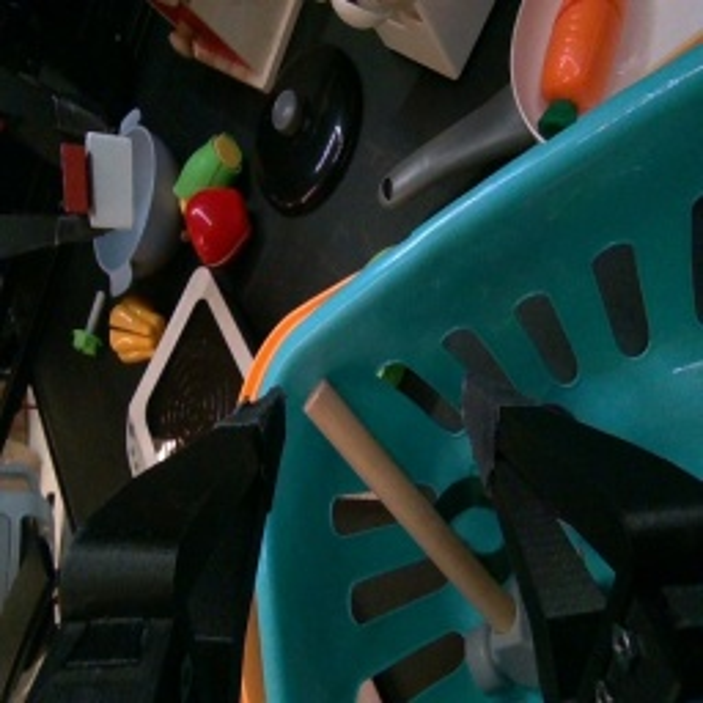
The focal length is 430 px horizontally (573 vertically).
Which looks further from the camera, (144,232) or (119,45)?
(119,45)

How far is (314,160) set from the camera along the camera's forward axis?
1.166 feet

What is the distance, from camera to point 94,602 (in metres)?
0.070

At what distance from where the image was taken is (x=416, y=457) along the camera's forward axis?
0.230 m

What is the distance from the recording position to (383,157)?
330 millimetres

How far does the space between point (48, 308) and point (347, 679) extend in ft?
2.297

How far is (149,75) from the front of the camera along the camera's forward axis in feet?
1.906

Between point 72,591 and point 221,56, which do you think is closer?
point 72,591

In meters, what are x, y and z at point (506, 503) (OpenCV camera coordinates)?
(0.042, 0.032, 0.118)

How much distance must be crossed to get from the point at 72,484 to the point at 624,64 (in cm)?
65.7

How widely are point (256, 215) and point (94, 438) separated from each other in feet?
1.055

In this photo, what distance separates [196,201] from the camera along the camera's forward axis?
0.378 metres

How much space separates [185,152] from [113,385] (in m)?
0.229

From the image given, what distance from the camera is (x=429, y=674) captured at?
0.252m

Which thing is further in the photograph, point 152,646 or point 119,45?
point 119,45

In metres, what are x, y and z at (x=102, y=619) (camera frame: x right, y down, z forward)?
(-0.041, 0.033, 0.070)

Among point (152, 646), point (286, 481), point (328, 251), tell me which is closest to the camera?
point (152, 646)

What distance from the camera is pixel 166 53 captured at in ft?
1.842

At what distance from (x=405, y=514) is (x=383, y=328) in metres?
0.067

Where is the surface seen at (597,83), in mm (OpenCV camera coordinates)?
(133, -108, 233)

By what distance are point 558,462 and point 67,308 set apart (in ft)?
2.384

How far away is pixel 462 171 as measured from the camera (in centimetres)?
28.5

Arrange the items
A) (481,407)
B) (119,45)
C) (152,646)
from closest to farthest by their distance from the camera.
(152,646), (481,407), (119,45)
